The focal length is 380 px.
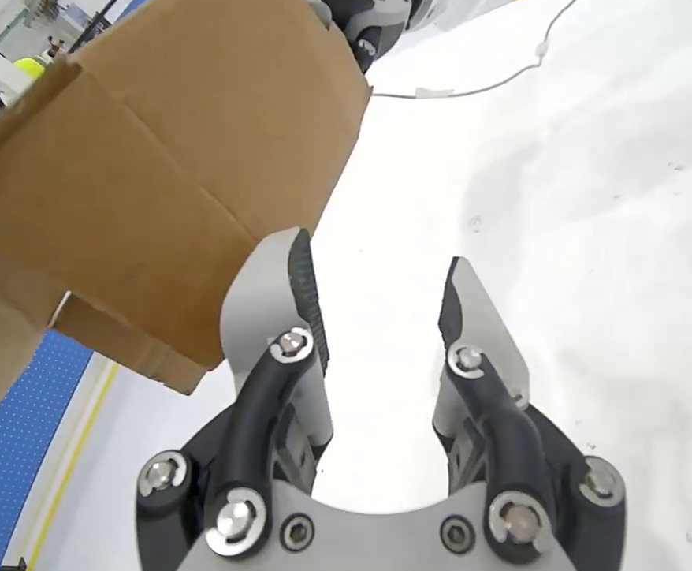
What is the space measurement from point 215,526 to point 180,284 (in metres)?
0.07

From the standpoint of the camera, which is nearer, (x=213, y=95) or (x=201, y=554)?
(x=201, y=554)

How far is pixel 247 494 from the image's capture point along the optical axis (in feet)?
0.21

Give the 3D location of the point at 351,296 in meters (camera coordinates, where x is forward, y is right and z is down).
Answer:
(0.497, 0.008, 0.015)

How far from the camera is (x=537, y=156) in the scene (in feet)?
1.32

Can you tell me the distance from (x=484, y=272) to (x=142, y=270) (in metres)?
0.35

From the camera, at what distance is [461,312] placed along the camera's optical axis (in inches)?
3.96

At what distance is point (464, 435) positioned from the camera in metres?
0.08

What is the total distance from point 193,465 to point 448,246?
393 mm

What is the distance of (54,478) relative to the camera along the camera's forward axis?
2322mm

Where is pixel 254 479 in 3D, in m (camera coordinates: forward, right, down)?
(0.067, -0.016, 0.033)

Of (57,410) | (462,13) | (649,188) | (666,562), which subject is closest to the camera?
(666,562)

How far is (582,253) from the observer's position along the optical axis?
1.082ft

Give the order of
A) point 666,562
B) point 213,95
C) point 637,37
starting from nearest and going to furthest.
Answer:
1. point 213,95
2. point 666,562
3. point 637,37

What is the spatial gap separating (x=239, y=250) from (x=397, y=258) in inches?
14.39

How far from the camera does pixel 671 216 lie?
29.3cm

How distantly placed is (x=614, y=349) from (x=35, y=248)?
1.154 ft

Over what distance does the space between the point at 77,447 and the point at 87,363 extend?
508 millimetres

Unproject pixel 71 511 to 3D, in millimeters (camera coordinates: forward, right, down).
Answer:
(2102, -1500, 1229)

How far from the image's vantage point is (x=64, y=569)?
75.08 inches

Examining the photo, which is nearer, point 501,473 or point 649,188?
point 501,473

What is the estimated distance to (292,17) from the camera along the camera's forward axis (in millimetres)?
127
